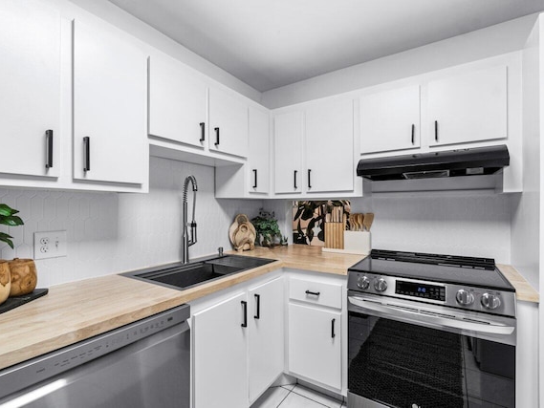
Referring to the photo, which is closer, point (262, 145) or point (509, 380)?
point (509, 380)

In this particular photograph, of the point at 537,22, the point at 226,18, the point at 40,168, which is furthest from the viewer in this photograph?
the point at 226,18

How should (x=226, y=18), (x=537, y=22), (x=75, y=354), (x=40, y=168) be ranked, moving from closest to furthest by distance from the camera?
(x=75, y=354) < (x=40, y=168) < (x=537, y=22) < (x=226, y=18)

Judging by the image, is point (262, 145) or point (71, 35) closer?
point (71, 35)

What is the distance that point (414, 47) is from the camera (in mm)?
2162

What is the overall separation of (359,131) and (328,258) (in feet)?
3.21

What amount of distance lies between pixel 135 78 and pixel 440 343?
2082 mm

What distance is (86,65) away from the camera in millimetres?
1225

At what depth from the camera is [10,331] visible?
880mm

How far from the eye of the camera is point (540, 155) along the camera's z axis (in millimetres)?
1289

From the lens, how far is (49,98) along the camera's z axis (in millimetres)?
1113

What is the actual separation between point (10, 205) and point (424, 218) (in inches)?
98.8

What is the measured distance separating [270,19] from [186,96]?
2.49 ft

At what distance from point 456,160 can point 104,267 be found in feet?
6.88

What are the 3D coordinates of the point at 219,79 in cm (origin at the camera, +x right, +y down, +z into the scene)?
(-46, -109, 246)

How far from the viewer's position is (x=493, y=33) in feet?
6.25

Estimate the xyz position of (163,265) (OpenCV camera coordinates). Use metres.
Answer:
(-0.73, 0.41, 1.89)

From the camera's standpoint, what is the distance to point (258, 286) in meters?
1.78

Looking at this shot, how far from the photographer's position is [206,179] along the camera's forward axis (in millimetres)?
2290

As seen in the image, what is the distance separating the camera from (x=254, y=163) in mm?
2311

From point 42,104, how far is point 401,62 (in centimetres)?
235

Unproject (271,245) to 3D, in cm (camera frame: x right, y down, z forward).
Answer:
(-1, 39, 265)

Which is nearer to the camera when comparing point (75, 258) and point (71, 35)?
point (71, 35)
